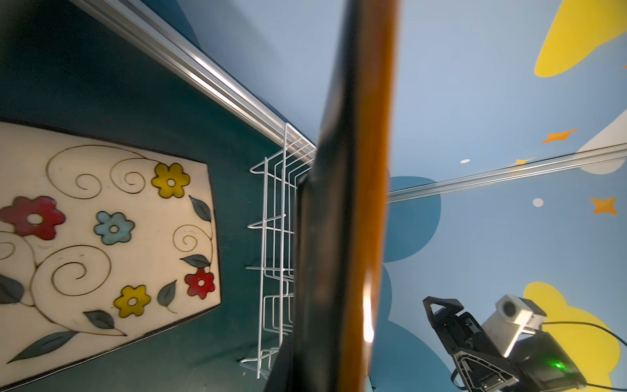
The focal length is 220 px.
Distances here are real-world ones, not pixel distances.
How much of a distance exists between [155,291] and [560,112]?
2.641ft

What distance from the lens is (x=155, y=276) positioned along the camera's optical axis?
275 mm

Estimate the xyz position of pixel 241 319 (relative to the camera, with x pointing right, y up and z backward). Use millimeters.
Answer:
(-120, -170, -395)

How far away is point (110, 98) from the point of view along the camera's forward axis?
0.274 meters

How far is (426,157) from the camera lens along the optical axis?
0.655 metres

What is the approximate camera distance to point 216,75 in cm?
31.4

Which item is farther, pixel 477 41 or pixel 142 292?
pixel 477 41

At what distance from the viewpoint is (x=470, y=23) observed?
289 mm

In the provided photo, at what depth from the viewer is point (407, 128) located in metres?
0.509

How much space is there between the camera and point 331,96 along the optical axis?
6.1 centimetres

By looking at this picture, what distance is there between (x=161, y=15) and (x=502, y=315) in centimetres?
60.8

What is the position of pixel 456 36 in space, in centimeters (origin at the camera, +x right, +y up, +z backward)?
(20.5, 23.6, -30.4)

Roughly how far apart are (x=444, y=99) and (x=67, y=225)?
1.917ft

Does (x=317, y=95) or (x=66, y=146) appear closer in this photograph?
(x=66, y=146)

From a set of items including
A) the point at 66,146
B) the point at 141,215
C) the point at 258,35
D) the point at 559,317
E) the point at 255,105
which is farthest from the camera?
the point at 559,317

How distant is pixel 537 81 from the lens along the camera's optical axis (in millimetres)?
383

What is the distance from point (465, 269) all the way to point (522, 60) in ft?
2.095

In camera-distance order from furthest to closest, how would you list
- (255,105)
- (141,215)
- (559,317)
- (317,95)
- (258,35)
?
(559,317) > (317,95) > (255,105) > (258,35) > (141,215)

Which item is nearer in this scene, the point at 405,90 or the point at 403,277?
the point at 405,90

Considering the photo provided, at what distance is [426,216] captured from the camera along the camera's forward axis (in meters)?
0.877

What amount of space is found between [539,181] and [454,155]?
33.2 cm

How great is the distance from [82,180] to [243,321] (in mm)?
297

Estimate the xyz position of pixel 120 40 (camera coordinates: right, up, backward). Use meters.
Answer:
(-0.248, 0.220, -0.290)
